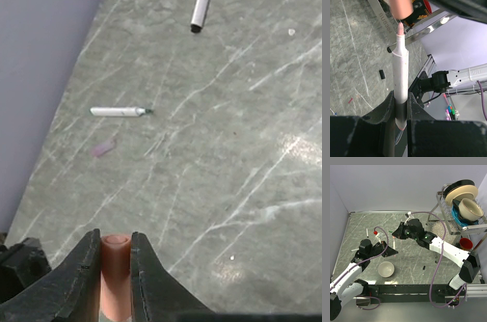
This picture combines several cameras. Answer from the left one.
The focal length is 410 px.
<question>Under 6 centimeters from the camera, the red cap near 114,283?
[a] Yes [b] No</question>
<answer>b</answer>
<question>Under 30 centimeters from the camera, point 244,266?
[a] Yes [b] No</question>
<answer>b</answer>
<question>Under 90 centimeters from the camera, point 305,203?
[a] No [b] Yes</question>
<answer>b</answer>
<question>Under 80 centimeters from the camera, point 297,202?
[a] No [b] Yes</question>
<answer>b</answer>
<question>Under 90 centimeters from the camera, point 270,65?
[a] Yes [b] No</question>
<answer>a</answer>
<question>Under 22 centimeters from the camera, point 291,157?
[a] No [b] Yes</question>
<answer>a</answer>
